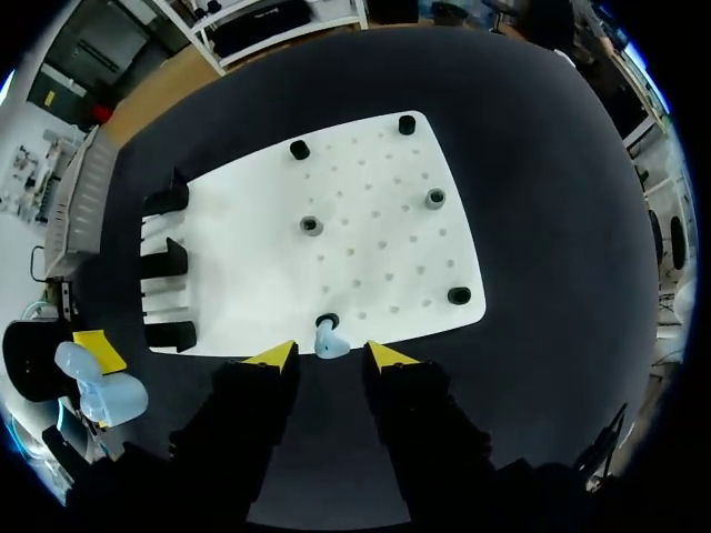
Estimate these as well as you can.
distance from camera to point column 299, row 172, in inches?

6 inches, roughly.

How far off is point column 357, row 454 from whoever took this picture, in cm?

Approximately 13 centimetres.

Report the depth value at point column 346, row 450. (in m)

0.13 metres, roughly.

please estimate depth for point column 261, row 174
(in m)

Its depth is about 0.17 metres.

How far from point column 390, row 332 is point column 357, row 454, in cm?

I'd say 10 centimetres.

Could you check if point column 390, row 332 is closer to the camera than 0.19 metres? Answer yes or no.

Yes

